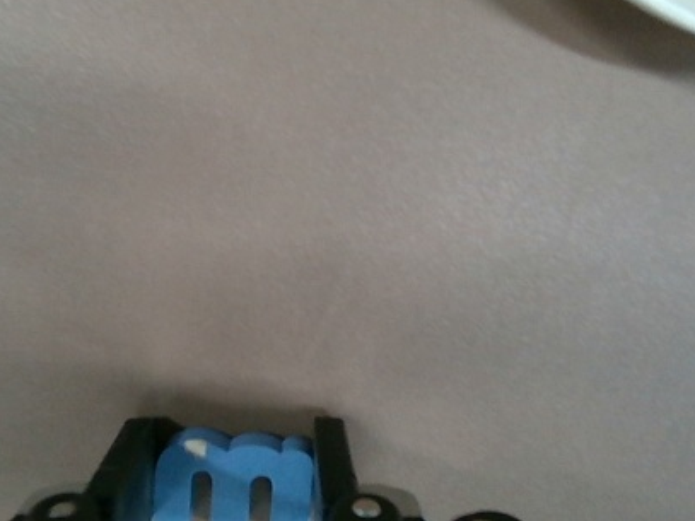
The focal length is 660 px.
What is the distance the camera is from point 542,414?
0.548ft

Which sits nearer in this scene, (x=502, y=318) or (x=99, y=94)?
(x=99, y=94)

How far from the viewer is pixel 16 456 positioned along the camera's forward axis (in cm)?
15.0

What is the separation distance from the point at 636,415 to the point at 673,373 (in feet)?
0.04

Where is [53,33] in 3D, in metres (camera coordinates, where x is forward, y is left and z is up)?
(0.138, 0.065, 0.050)

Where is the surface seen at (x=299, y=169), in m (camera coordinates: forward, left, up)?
(0.150, 0.011, 0.021)

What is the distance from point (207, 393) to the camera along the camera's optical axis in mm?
154

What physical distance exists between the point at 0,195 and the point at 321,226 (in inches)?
2.89

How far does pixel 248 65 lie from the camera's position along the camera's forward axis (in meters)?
0.15

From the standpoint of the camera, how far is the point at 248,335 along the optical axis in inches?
6.06

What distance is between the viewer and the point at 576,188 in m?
0.16

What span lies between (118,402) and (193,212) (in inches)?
1.89

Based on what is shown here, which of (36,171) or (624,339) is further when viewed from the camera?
(624,339)

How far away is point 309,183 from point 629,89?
77 millimetres

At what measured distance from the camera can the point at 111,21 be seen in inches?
5.50

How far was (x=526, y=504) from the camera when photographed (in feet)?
0.56

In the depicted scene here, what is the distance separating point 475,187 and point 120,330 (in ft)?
0.29

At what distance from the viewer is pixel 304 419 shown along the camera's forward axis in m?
0.16

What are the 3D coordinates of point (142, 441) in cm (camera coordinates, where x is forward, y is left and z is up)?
(14.5, 4.6, -4.0)

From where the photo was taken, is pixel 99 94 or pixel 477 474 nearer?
pixel 99 94
